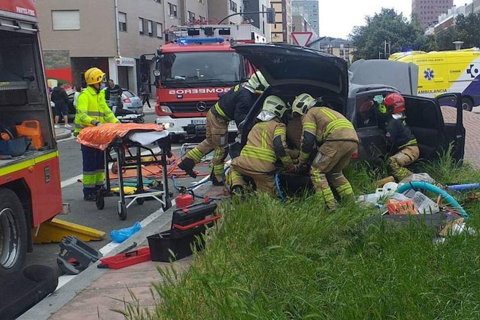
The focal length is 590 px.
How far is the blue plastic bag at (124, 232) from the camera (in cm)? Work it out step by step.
Edges: (110, 238), (142, 227)
Physical span ≈ 36.8 cm
Apparent span = √((142 − 110)² + (238 − 227)²) = 34 px
Depth = focal length × physical span / apparent span = 590 × 36.8 / 34 = 638.6 cm
